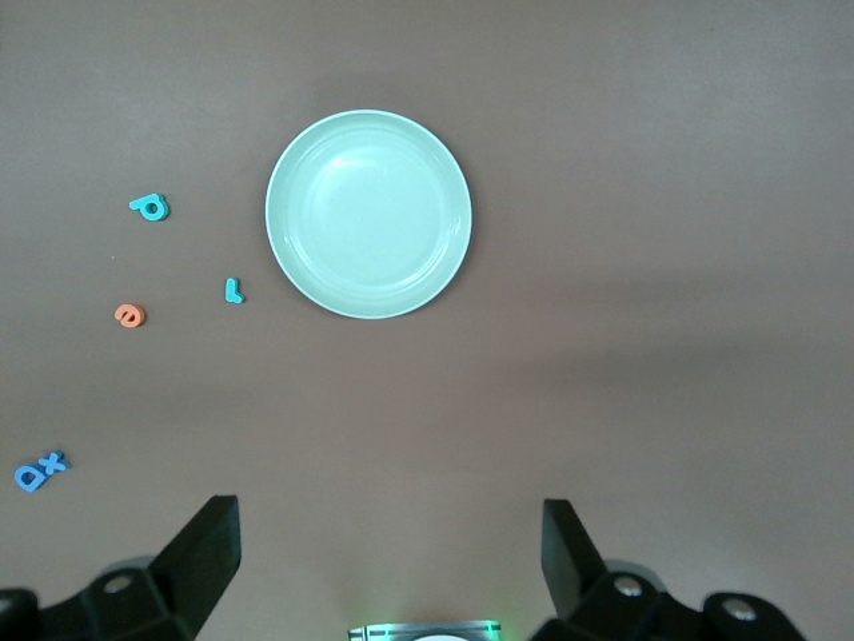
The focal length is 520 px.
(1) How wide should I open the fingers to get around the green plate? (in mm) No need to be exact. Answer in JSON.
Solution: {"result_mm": 201}
